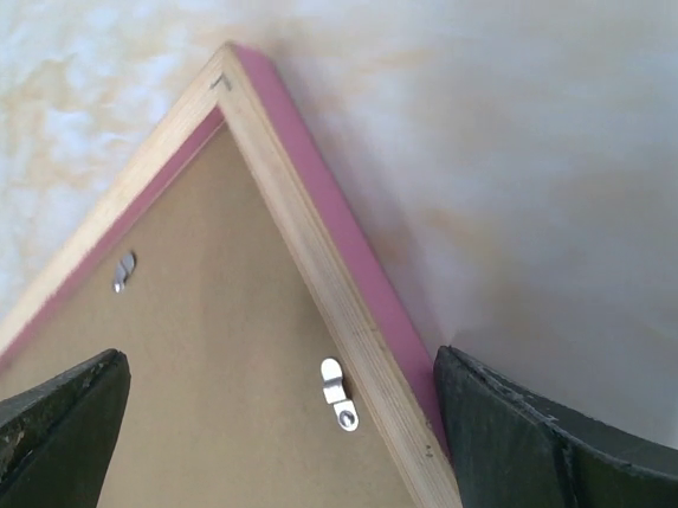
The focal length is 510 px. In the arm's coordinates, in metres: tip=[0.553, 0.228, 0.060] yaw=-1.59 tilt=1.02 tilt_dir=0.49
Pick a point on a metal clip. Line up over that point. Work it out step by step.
Metal clip: pixel (333, 390)
Going straight down, the gripper lands at: (332, 347)
Gap right in the picture: about 0.000 m
Gap up in the picture: about -0.014 m
Picture right, in the arm's axes = (cos(yaw), sin(yaw)) = (cos(-1.59), sin(-1.59)) = (-0.019, -1.000)
Picture up, in the arm's axes = (-sin(yaw), cos(yaw)) = (1.000, -0.019)
Move = gap right * picture right + gap up * picture up = 0.000 * (-0.019, -1.000) + (-0.014) * (1.000, -0.019) = (-0.014, 0.000) m
Goal = tip + move = (0.553, 0.228) + (-0.014, 0.000) = (0.539, 0.228) m
Distance to move = sqrt((-0.014)^2 + 0.000^2) = 0.014 m
Lined up already (within 0.02 m)? 0.014 < 0.02, so yes
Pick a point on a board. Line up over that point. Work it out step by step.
Board: pixel (246, 486)
Going straight down, the gripper lands at: (332, 347)
Gap right in the picture: about -0.042 m
Gap up in the picture: about -0.059 m
Picture right, in the arm's axes = (cos(yaw), sin(yaw)) = (cos(-1.59), sin(-1.59)) = (-0.019, -1.000)
Picture up, in the arm's axes = (-sin(yaw), cos(yaw)) = (1.000, -0.019)
Move = gap right * picture right + gap up * picture up = -0.042 * (-0.019, -1.000) + (-0.059) * (1.000, -0.019) = (-0.058, 0.043) m
Goal = tip + move = (0.553, 0.228) + (-0.058, 0.043) = (0.495, 0.271) m
Distance to move = sqrt((-0.058)^2 + 0.043^2) = 0.072 m
Lined up already (within 0.02 m)? 0.072 >= 0.02, so no
